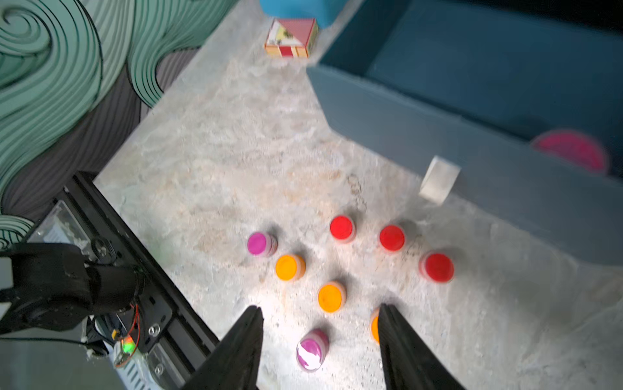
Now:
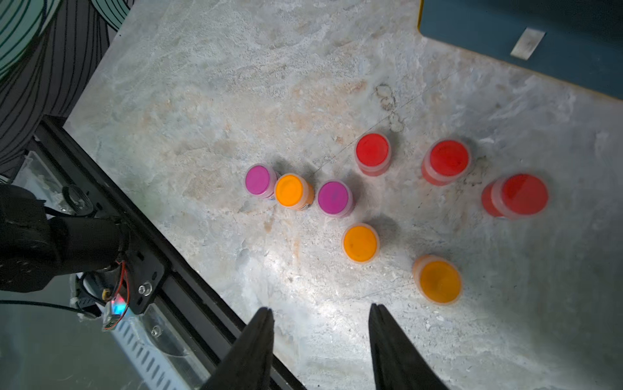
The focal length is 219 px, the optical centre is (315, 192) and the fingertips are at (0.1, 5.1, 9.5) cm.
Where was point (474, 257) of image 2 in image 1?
[414, 310]
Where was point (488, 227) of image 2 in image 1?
[423, 287]
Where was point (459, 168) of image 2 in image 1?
[400, 244]
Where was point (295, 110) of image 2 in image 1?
[288, 188]
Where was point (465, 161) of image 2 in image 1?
[402, 242]
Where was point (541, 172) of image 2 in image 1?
[457, 249]
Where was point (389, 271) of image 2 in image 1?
[353, 320]
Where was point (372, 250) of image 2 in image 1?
[339, 303]
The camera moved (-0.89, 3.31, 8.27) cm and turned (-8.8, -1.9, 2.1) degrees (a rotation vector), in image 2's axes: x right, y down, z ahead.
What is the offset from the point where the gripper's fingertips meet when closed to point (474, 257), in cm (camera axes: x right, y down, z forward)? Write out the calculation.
In image 1: (414, 310)
Lens distortion: small
With the camera's turn undone = (414, 310) rotated by (8.8, 1.9, -2.1) degrees = (420, 268)
Shift in x = 420 - 474 = -54 px
Pixels from centre = 420 - 315 = 105 px
Depth = (focal length * move right - pixels from centre * move ahead) / shift = (219 * (-0.89) - 105 * 8.27) / (-54) = (-194.91 - 868.35) / (-54) = -1063.26 / (-54) = 19.7 cm
Right of the camera: about 14.3 cm
Down from the camera: about 5.5 cm
From the fingertips = (right, down, depth) - fingertips = (14.3, 5.5, 19.7) - (0.1, 5.1, 9.5) = (14.2, 0.4, 10.2) cm
Would the fingertips close on that exact spot? no
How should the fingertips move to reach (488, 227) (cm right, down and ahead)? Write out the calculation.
In image 1: (423, 287)
Lens distortion: small
With the camera's turn undone = (423, 287) rotated by (8.8, 1.9, -2.1) degrees = (429, 247)
Shift in x = 429 - 488 = -59 px
Pixels from centre = 429 - 315 = 114 px
Depth = (focal length * move right - pixels from centre * move ahead) / shift = (219 * (-0.89) - 114 * 8.27) / (-59) = (-194.91 - 942.78) / (-59) = -1137.69 / (-59) = 19.3 cm
Right of the camera: about 15.3 cm
Down from the camera: about 2.9 cm
From the fingertips = (right, down, depth) - fingertips = (15.3, 2.9, 19.3) - (0.1, 5.1, 9.5) = (15.2, -2.2, 9.8) cm
Would the fingertips close on that exact spot? no
